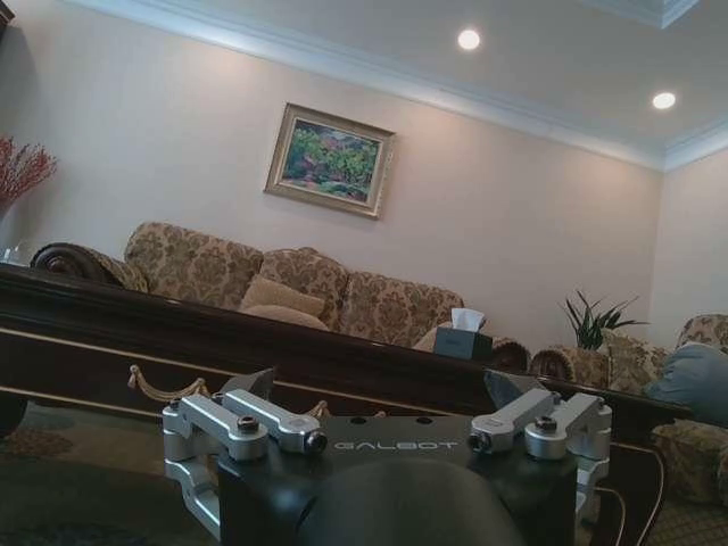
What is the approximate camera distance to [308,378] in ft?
2.56

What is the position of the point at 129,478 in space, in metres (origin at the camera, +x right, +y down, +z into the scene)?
(-0.638, 0.564, 1.228)

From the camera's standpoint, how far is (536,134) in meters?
3.34

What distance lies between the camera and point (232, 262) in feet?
8.36

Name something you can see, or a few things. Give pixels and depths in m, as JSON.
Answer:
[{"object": "table", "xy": [381, 383], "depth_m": 0.800}]

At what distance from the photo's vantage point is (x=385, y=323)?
2585 millimetres

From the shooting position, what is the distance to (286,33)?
304.1 centimetres

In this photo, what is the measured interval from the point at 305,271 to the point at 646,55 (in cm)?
240.6

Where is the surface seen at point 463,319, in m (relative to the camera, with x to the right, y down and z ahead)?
(0.296, 0.121, 1.255)

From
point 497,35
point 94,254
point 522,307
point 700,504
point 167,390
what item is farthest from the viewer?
point 522,307

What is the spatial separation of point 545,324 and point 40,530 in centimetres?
300.2

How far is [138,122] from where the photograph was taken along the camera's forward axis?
9.323 feet

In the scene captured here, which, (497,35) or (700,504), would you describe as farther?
(497,35)

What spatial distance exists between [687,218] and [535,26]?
181.4 centimetres

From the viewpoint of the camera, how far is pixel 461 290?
3.07 m

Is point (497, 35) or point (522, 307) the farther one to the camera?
point (522, 307)

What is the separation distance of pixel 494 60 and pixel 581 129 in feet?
3.21

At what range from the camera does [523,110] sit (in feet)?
10.89
